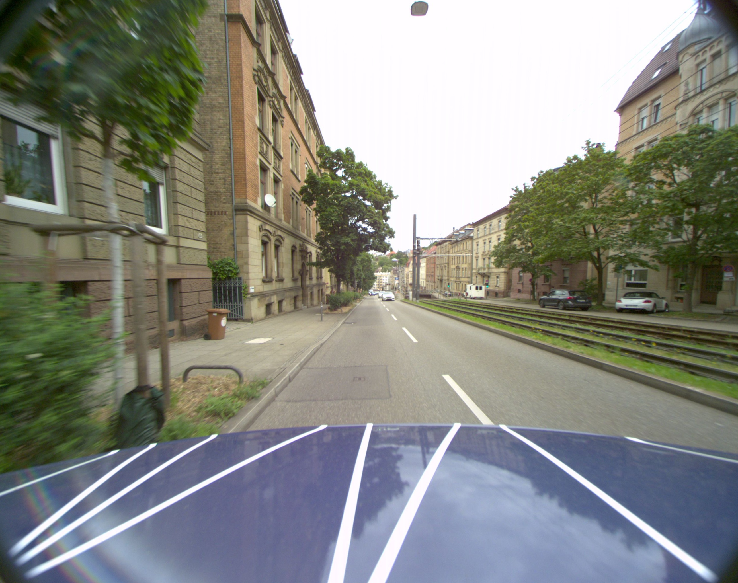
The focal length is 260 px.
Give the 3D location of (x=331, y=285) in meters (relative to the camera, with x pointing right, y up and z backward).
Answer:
(-4.97, 1.19, -33.16)

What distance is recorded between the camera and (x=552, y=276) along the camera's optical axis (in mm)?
29191

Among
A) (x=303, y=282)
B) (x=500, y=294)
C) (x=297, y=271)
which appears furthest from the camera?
(x=500, y=294)

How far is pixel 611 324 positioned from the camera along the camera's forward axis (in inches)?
432

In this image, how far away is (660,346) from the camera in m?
6.37

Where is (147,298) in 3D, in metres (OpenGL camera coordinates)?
(-5.13, -0.08, -5.98)

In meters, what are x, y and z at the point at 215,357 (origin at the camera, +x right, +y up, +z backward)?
(-3.70, -1.50, -6.18)

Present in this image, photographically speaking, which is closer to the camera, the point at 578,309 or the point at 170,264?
the point at 170,264

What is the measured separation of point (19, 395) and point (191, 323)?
280 inches

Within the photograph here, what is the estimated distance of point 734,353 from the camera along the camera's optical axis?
6.07 m

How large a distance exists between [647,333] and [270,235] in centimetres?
1549

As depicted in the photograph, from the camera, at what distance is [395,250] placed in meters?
17.5

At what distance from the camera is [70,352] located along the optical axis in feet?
5.19

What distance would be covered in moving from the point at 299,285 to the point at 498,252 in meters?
23.8

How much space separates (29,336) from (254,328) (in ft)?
32.0

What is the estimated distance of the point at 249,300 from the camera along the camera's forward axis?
36.4 feet

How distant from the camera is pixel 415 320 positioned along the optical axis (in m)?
13.7

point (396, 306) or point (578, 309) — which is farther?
point (396, 306)

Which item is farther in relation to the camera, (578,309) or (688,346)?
(578,309)

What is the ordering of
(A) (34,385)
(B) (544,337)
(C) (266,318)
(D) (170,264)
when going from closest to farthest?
1. (A) (34,385)
2. (D) (170,264)
3. (B) (544,337)
4. (C) (266,318)

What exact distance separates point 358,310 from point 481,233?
45.0 m

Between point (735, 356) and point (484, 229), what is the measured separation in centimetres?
5352

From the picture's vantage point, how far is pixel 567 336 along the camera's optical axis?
28.7ft
